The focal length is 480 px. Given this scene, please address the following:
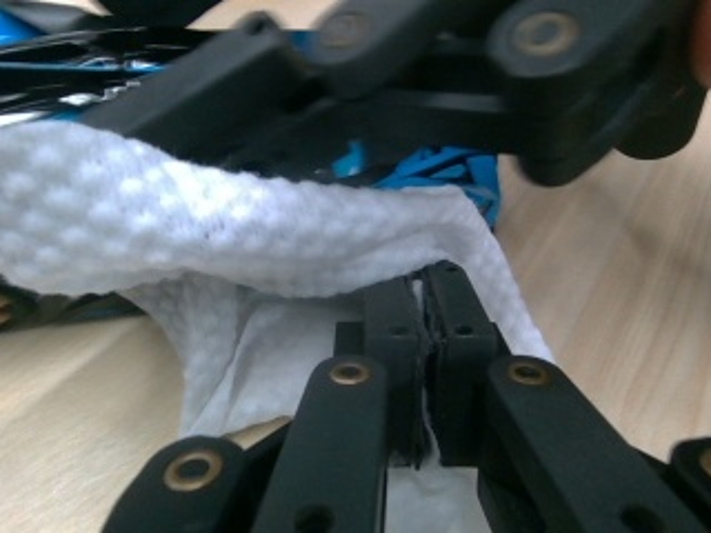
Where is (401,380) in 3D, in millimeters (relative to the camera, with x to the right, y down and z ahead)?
(6, 16, 65)

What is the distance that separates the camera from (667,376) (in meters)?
0.129

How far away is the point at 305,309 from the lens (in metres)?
0.098

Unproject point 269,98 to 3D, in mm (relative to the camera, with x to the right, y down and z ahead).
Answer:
(-11, -21, 60)

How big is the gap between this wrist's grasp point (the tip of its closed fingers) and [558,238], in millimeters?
61

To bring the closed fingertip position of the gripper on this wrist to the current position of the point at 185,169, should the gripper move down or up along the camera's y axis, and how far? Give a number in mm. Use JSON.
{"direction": "up", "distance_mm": 19}

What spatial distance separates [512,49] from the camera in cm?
4.5

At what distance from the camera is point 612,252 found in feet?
0.487

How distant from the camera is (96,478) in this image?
0.275 ft

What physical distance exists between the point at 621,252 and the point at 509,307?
2.97 inches

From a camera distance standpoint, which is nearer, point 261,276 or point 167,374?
point 261,276

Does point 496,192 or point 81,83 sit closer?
point 81,83

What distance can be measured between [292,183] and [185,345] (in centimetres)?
4.0

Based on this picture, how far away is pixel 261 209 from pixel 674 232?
15.5 cm

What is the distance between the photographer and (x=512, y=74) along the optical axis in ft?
0.146

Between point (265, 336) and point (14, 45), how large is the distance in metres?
0.071

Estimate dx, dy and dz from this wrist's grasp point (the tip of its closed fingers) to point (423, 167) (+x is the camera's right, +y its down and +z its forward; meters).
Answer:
(0.004, -0.030, 0.002)

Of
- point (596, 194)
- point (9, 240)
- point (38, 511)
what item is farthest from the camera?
point (596, 194)

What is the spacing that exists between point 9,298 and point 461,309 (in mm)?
76

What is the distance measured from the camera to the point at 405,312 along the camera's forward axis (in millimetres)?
71

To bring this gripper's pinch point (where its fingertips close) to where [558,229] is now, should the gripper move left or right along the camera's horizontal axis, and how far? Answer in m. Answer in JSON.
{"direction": "right", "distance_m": 0.051}

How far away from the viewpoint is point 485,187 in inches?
4.82

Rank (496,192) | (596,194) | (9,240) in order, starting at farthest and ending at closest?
(596,194) → (496,192) → (9,240)

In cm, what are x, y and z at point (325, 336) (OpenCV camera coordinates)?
(-0.6, 1.4, 9.6)

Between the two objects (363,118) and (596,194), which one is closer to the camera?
(363,118)

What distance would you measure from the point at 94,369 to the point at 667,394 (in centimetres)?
13.8

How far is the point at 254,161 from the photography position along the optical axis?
67mm
